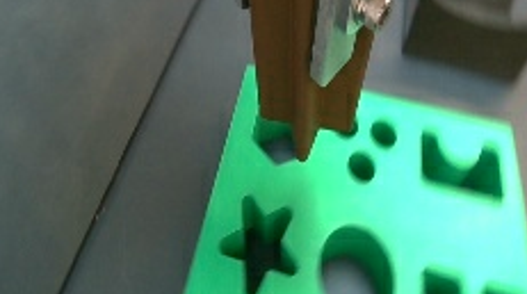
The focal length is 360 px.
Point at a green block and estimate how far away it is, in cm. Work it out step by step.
Pixel: (423, 206)
Endpoints: (204, 226), (525, 226)
Span in the image = 525 - 204 = 321 px
Real span ≈ 23.3 cm
Distance = focal length × real span / span in the image = 360 × 23.3 / 321 = 26.1 cm
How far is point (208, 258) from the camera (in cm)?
24.9
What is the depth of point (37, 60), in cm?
29.5
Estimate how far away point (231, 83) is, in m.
0.383
